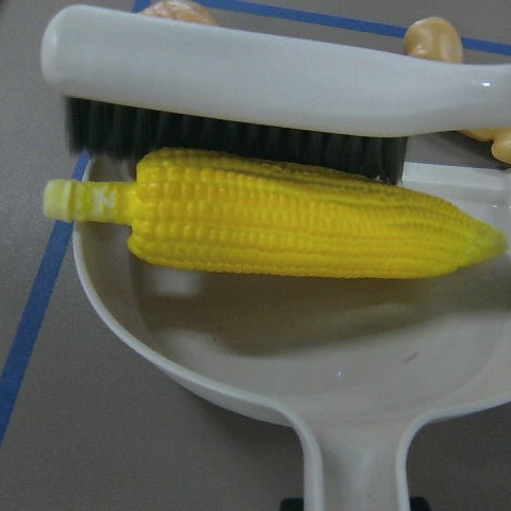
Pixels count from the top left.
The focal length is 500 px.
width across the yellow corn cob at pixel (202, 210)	4.3 centimeters
